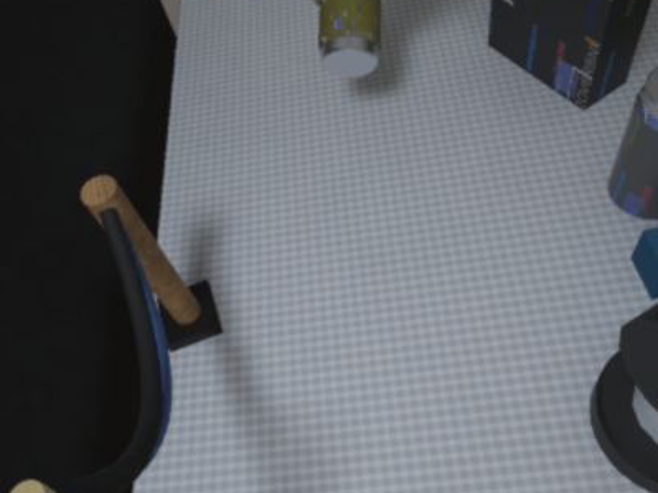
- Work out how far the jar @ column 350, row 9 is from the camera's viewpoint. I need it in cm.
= 62.7
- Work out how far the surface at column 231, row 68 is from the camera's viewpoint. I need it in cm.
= 84.6
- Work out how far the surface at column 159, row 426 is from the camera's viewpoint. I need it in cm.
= 37.5
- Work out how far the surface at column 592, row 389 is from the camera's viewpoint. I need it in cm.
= 53.4
